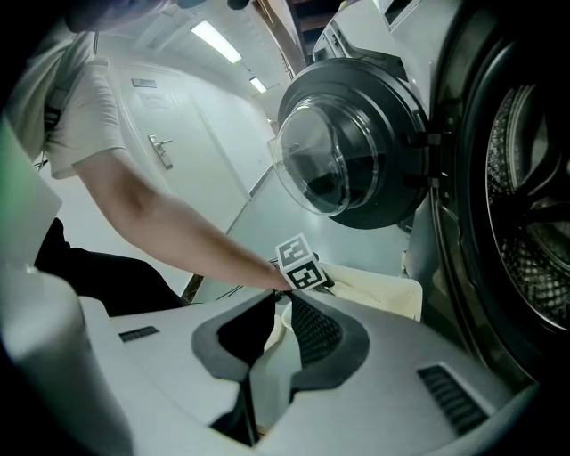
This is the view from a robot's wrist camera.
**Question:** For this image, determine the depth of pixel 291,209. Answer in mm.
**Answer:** Somewhere near 1229 millimeters.

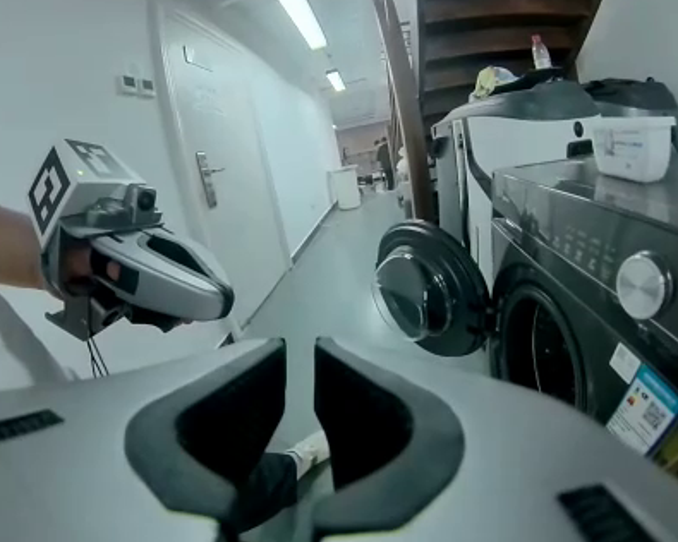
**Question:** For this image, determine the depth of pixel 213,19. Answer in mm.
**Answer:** Somewhere near 1221 millimeters.

